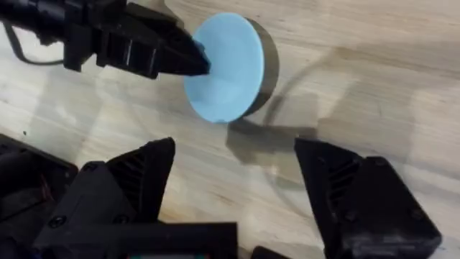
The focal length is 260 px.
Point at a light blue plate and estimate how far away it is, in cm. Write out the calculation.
Pixel: (223, 92)
Edges: (215, 122), (236, 14)
Span in the image = √((236 - 215)² + (122 - 14)²) = 110 px
Real span ≈ 12.0 cm
Distance = focal length · real span / span in the image = 260 · 12.0 / 110 = 28.4 cm
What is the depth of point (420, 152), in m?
0.254
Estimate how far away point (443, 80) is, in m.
0.237
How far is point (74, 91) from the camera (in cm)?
38.6
